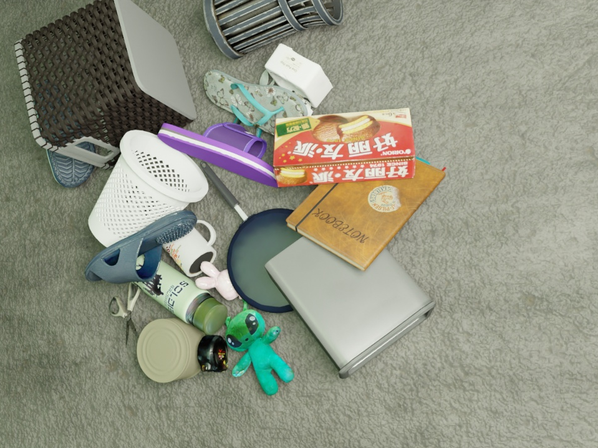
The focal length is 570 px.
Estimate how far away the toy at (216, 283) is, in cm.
112.1
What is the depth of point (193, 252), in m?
1.119
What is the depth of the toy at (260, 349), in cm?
107.8
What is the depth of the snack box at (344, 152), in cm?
99.0
